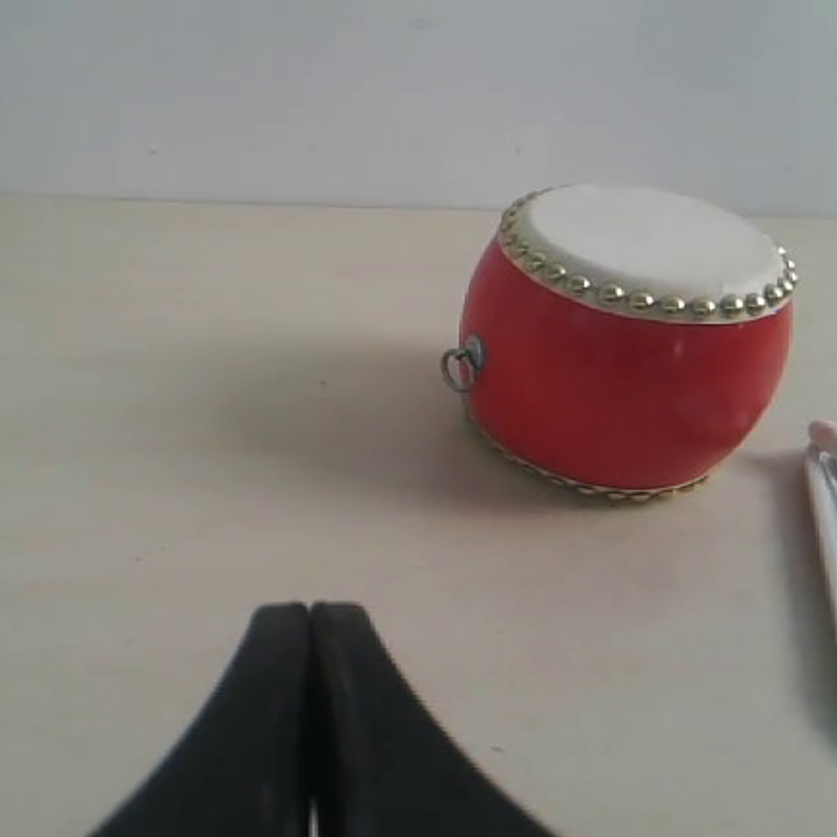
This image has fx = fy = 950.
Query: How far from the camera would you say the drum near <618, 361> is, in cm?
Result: 37.3 cm
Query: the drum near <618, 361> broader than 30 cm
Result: No
